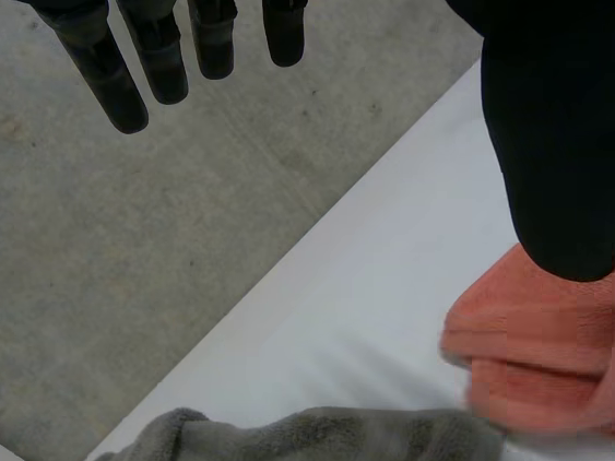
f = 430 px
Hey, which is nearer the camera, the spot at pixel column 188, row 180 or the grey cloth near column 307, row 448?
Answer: The grey cloth near column 307, row 448
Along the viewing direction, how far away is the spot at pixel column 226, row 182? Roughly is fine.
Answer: Around 0.69 m
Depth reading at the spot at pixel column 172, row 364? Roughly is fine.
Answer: Around 0.67 m
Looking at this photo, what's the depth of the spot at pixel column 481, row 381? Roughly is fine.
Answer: Around 0.27 m
